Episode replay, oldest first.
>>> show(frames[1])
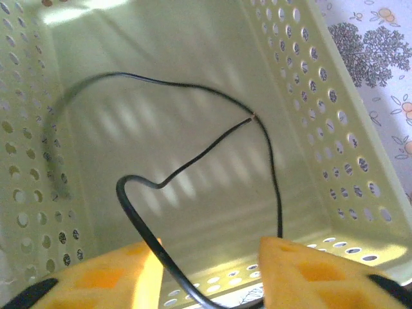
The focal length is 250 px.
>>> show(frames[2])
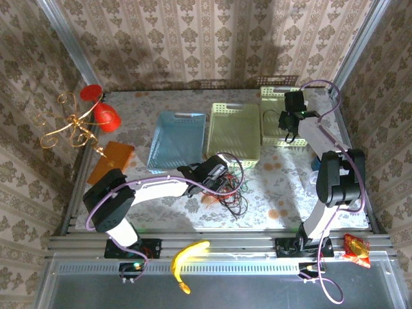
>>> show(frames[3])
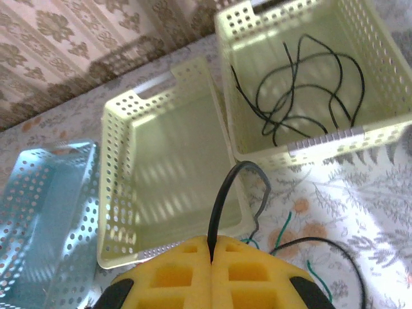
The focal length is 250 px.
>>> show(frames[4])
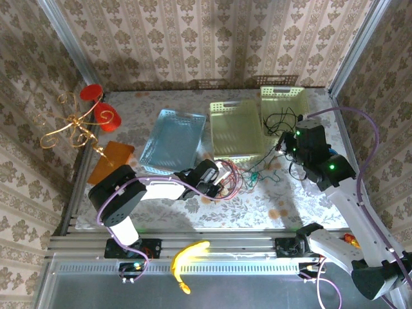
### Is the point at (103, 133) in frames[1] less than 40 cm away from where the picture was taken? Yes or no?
Yes

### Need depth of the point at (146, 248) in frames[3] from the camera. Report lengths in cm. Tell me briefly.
Close to 40.0 cm.

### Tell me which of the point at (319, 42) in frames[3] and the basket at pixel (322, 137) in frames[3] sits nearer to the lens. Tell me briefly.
I'd say the basket at pixel (322, 137) in frames[3].

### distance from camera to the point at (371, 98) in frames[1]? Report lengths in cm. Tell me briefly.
I'd say 22.4 cm.

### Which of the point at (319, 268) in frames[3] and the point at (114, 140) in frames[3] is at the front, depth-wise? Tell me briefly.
The point at (319, 268) in frames[3] is in front.

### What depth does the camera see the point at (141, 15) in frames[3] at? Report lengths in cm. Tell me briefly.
Somewhere near 50.9 cm.

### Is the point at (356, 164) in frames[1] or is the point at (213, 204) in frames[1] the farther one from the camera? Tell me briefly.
I think the point at (213, 204) in frames[1].

